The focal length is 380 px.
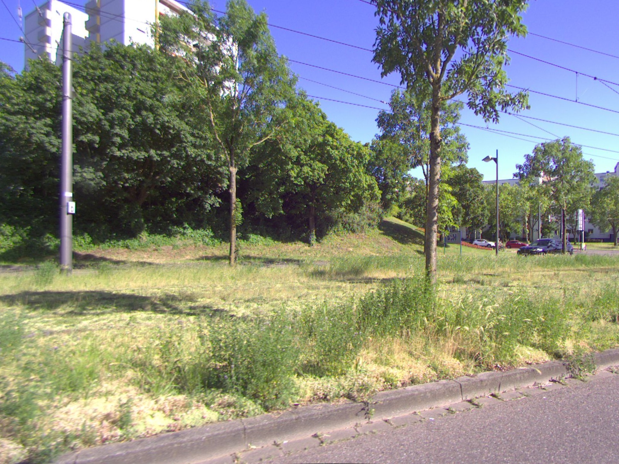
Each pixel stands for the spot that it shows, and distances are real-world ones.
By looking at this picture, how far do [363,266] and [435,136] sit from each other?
9.44 metres

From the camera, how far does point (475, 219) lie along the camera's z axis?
122 feet

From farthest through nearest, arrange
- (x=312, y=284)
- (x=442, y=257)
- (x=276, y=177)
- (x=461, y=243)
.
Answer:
(x=461, y=243)
(x=276, y=177)
(x=442, y=257)
(x=312, y=284)

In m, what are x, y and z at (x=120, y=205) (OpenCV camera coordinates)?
(-11.82, -1.61, 24.86)

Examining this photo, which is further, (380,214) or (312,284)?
(380,214)

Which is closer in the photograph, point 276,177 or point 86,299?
point 86,299

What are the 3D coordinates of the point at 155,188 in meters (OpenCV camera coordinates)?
(-11.65, -3.14, 29.87)

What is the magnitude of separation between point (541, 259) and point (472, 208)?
2169 cm

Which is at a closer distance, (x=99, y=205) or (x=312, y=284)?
(x=312, y=284)

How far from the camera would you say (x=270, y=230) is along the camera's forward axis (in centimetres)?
3120

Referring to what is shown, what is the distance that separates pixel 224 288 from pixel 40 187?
26.7 m

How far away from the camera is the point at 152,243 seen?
1011 inches

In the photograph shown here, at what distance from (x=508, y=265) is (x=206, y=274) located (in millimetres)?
12205

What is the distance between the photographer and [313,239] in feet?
102

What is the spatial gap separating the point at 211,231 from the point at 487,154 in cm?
1934

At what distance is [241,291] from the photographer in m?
8.70

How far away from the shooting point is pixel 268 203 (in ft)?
89.6

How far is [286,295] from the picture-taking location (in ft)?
27.6

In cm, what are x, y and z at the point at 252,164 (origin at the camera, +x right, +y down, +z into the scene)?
(-455, -519, 3104)

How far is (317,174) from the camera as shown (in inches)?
1198

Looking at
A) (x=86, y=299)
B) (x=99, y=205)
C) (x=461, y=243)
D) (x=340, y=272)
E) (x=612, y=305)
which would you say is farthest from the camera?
(x=461, y=243)

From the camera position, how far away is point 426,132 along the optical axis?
185 inches

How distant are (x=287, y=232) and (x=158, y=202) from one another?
10.2 m
